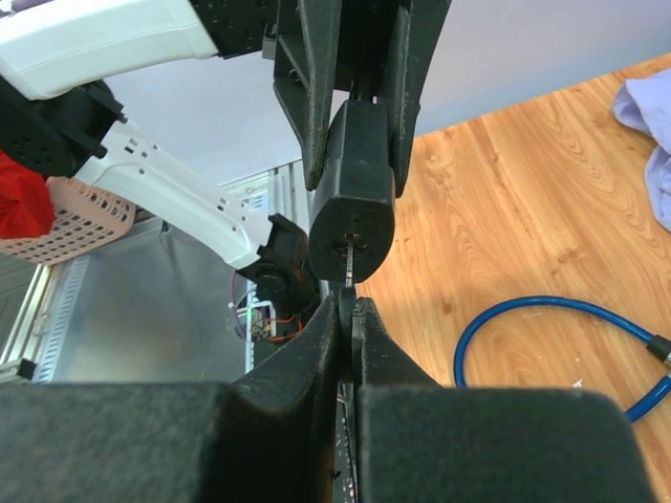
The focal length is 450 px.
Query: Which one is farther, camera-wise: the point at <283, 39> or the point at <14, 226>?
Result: the point at <14, 226>
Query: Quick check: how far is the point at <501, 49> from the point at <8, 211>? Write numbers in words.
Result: thirty-two inches
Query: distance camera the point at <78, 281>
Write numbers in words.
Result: thirty-four inches
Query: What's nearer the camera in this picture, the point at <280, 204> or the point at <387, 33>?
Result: the point at <387, 33>
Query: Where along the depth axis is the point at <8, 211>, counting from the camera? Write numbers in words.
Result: twenty-eight inches
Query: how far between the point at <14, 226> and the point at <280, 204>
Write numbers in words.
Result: sixteen inches
